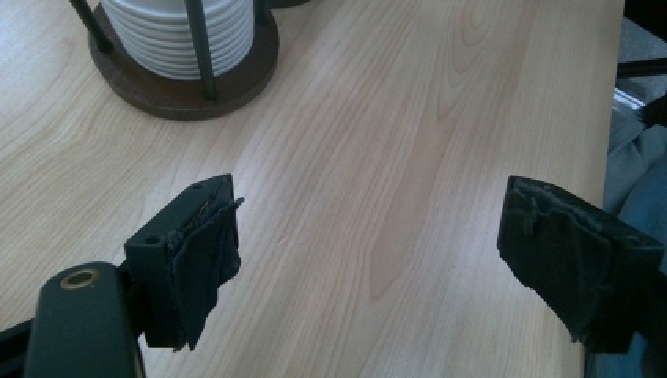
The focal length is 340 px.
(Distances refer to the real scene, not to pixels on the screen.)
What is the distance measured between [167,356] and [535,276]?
0.154m

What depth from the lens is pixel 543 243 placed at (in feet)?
0.257

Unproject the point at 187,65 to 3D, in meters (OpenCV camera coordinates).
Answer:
(-0.077, -0.066, 0.180)

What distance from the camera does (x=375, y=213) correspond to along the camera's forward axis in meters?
0.199

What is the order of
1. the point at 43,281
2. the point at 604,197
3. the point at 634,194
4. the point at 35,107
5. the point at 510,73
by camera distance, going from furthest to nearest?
1. the point at 510,73
2. the point at 604,197
3. the point at 634,194
4. the point at 35,107
5. the point at 43,281

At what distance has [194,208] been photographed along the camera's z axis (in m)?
0.077

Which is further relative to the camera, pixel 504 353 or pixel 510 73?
pixel 510 73

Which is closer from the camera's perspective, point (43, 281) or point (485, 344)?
point (43, 281)

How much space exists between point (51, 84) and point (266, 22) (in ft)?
0.417

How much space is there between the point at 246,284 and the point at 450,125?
0.165 m

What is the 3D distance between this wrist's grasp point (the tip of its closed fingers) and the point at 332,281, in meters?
0.079

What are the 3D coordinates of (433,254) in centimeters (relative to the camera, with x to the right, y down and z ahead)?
(5.8, 3.8, 19.7)

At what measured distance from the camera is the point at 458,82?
0.247 m

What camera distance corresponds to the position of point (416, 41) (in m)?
0.253

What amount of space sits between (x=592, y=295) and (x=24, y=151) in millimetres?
238

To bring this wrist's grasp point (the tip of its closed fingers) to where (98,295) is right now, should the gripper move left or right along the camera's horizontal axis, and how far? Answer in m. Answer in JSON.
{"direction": "left", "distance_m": 0.050}

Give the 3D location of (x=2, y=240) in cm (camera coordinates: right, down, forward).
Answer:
(-15.4, 2.4, 15.8)

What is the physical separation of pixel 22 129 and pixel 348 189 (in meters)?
0.175

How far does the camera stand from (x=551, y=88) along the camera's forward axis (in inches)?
10.37

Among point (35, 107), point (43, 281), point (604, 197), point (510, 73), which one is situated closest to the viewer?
point (43, 281)

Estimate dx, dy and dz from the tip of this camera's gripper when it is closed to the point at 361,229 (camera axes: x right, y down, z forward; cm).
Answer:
(0.6, 1.5, 8.0)

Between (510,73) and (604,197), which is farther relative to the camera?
(510,73)

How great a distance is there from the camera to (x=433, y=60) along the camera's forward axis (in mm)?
250

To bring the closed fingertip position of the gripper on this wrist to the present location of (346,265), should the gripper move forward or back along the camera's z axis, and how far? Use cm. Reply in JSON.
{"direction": "forward", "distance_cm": 7.2}

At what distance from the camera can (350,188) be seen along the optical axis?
201mm

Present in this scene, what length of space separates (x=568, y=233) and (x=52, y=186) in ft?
0.706

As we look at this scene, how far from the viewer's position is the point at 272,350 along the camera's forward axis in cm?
16.4
